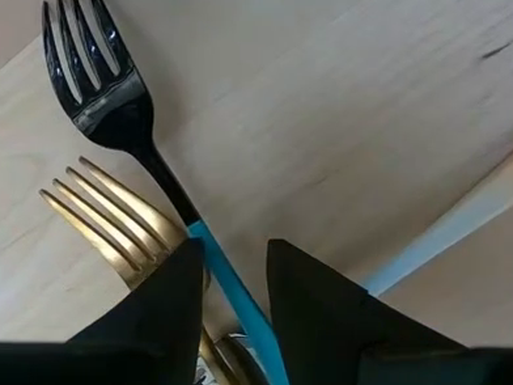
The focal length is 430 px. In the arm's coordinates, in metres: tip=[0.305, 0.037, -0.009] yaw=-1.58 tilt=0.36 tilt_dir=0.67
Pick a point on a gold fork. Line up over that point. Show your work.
Gold fork: at (104, 215)
Going straight down, the gripper lands at: (236, 250)
Offset right in the picture ≈ -0.038 m
Offset up in the picture ≈ 0.009 m
Picture right, in the arm's axes = (cos(yaw), sin(yaw)) = (cos(-1.58), sin(-1.58)) = (-0.009, -1.000)
Picture up, in the arm's axes = (-sin(yaw), cos(yaw)) = (1.000, -0.009)
Move = offset right × picture right + offset up × picture up = -0.038 × (-0.009, -1.000) + 0.009 × (1.000, -0.009) = (0.009, 0.038) m
New position = tip + move = (0.305, 0.037) + (0.009, 0.038) = (0.314, 0.075) m
Distance to move = √(0.009² + 0.038²) = 0.039 m
Lined up already (within 0.02 m)? 0.039 ≥ 0.02, so no
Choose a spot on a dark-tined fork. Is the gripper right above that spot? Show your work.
Dark-tined fork: at (98, 73)
Going straight down, the gripper lands at: (236, 250)
Offset right in the picture ≈ -0.034 m
Offset up in the picture ≈ 0.047 m
Picture right, in the arm's axes = (cos(yaw), sin(yaw)) = (cos(-1.58), sin(-1.58)) = (-0.009, -1.000)
Picture up, in the arm's axes = (-sin(yaw), cos(yaw)) = (1.000, -0.009)
Move = offset right × picture right + offset up × picture up = -0.034 × (-0.009, -1.000) + 0.047 × (1.000, -0.009) = (0.047, 0.034) m
New position = tip + move = (0.305, 0.037) + (0.047, 0.034) = (0.352, 0.071) m
Distance to move = √(0.047² + 0.034²) = 0.058 m
Lined up (within 0.02 m)? 0.058 ≥ 0.02, so no
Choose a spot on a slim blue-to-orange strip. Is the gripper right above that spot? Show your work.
Slim blue-to-orange strip: at (504, 191)
Going straight down, the gripper lands at: (236, 250)
Offset right in the picture ≈ 0.063 m
Offset up in the picture ≈ 0.018 m
Picture right, in the arm's axes = (cos(yaw), sin(yaw)) = (cos(-1.58), sin(-1.58)) = (-0.009, -1.000)
Picture up, in the arm's axes = (-sin(yaw), cos(yaw)) = (1.000, -0.009)
Move = offset right × picture right + offset up × picture up = 0.063 × (-0.009, -1.000) + 0.018 × (1.000, -0.009) = (0.017, -0.063) m
New position = tip + move = (0.305, 0.037) + (0.017, -0.063) = (0.322, -0.026) m
Distance to move = √(0.017² + (-0.063)²) = 0.065 m
Lined up (within 0.02 m)? 0.065 ≥ 0.02, so no
